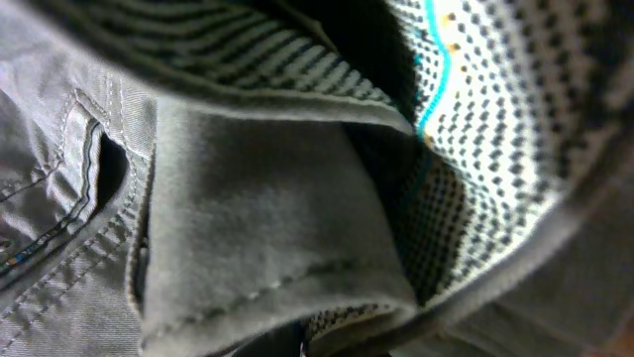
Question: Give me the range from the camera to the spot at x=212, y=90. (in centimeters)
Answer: 6 centimeters

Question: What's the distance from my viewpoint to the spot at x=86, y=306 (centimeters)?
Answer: 17 centimeters

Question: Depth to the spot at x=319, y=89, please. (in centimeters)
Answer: 7 centimeters

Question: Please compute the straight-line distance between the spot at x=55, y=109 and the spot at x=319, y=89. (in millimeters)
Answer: 195 millimeters

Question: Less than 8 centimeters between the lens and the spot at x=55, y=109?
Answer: no

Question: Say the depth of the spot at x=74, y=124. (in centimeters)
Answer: 18 centimeters

